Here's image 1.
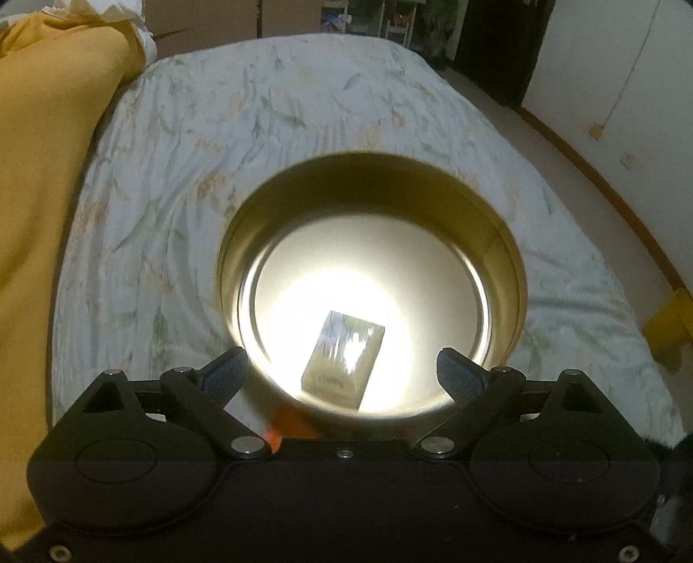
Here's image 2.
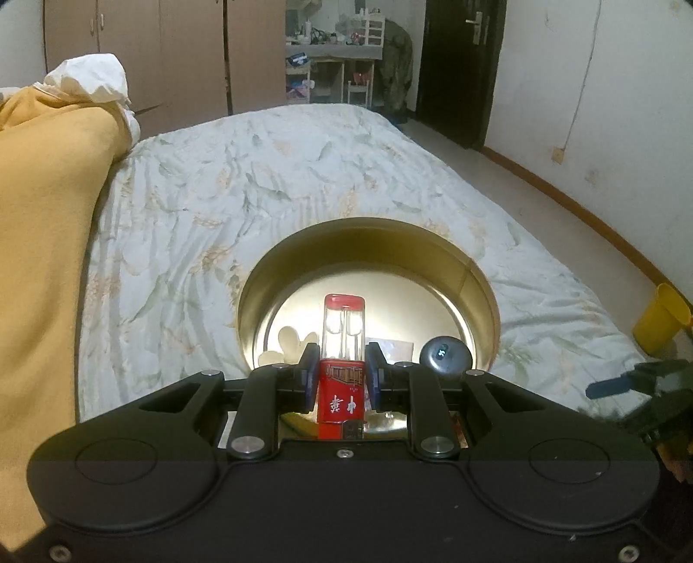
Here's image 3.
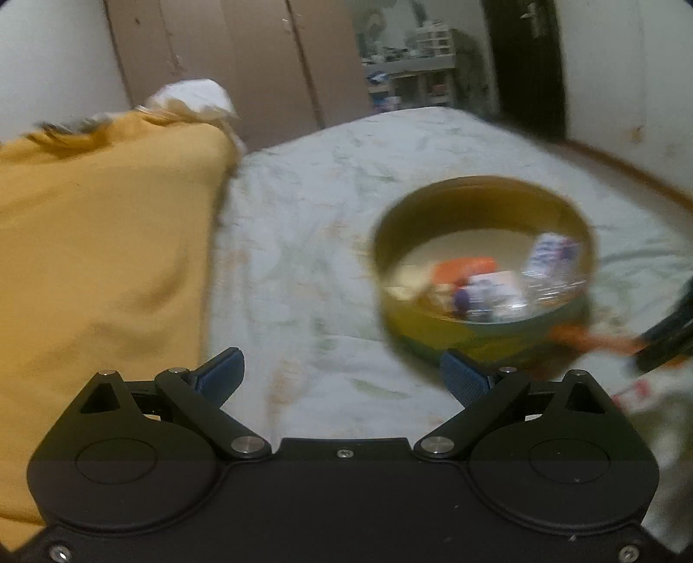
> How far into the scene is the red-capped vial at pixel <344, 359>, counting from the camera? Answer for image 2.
I'd estimate 13.3 centimeters.
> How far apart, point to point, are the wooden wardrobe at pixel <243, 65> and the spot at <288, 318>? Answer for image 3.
It's about 218.4 centimeters.
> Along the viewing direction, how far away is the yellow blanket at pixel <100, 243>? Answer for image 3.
31.1 centimeters.
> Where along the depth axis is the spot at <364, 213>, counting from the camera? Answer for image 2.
55.7 centimeters or so.
